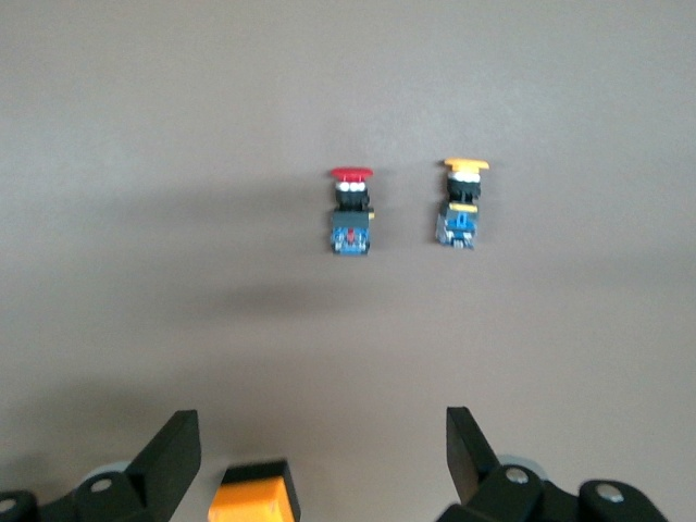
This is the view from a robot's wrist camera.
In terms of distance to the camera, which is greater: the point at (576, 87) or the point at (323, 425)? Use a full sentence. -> Depth comparison of the point at (576, 87) and the point at (323, 425): the farther is the point at (323, 425).
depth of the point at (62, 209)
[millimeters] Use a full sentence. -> Relative to the camera, the point at (62, 209) sits at a depth of 409 mm.
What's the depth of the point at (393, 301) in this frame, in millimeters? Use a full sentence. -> The camera is separated from the point at (393, 301) by 423 mm.
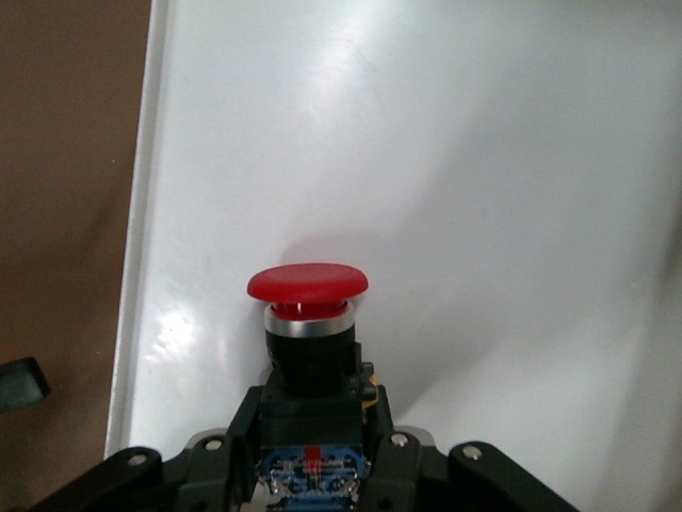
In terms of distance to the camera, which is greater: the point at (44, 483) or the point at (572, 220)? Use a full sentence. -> Depth comparison of the point at (44, 483) and the point at (572, 220): the farther is the point at (44, 483).
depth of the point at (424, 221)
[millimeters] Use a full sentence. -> Relative to the camera, the point at (424, 221) sits at a depth of 201 mm.
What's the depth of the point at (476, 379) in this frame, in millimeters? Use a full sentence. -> The camera is separated from the point at (476, 379) by 209 mm.
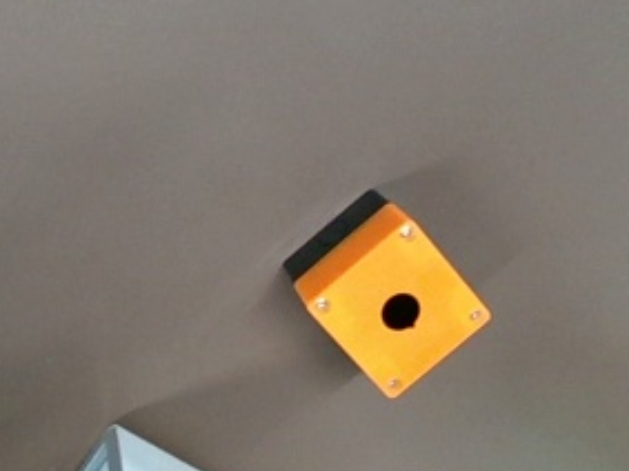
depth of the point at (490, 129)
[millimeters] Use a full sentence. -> Relative to the camera, the point at (490, 129) sits at a depth of 516 mm.
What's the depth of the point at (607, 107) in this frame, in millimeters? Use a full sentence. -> The camera is separated from the point at (607, 107) by 529 mm.
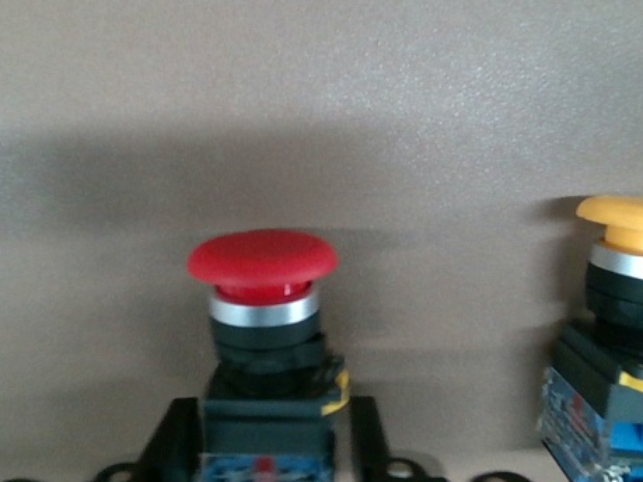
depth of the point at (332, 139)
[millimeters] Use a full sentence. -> Relative to the camera, the point at (332, 139) sits at a depth of 152 mm.
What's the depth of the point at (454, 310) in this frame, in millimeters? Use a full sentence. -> The camera is separated from the point at (454, 310) by 161 mm.
